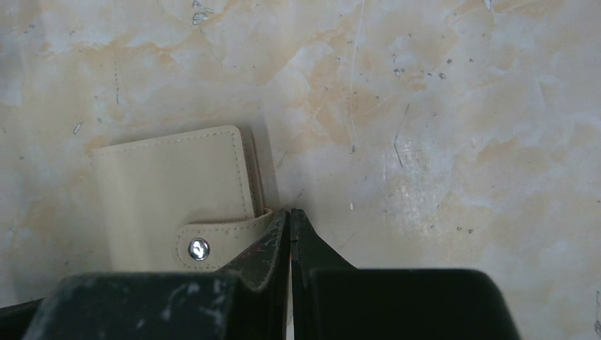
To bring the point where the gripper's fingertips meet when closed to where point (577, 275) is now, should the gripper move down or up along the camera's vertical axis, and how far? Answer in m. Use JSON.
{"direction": "down", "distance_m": 0.029}

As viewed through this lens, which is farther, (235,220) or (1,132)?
(1,132)

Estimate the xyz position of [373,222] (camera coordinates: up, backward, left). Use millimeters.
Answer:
(-25, -150, -36)

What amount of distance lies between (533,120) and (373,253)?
99 millimetres

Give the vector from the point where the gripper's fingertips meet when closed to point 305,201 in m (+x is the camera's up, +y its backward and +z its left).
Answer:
(0.006, -0.003, -0.006)

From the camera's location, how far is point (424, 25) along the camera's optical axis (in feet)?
0.48

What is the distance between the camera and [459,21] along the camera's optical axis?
0.14 meters

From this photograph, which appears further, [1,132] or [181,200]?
[1,132]

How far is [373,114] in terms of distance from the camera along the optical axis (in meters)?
0.15

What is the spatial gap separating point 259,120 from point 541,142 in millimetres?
135

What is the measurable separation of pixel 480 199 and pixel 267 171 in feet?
0.34

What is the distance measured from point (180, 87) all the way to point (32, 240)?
0.12 meters

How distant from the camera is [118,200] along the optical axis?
0.477 feet

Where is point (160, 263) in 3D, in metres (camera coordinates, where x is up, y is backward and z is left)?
(-0.043, -0.143, 0.066)

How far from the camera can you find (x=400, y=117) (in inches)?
5.81

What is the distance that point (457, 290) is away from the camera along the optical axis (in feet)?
0.11

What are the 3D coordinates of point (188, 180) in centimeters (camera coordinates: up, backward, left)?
(-0.4, -13.9, 5.1)

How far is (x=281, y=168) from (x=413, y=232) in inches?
2.82

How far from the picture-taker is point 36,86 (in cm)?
16.0

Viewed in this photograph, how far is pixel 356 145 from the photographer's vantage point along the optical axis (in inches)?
5.89

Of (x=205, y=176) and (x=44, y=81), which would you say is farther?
(x=44, y=81)

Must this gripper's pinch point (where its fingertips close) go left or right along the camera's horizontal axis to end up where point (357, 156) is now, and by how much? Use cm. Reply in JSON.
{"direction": "right", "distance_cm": 3.2}

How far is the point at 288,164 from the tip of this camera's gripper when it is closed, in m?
0.02

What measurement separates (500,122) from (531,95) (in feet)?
0.06

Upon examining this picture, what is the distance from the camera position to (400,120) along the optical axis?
0.15m
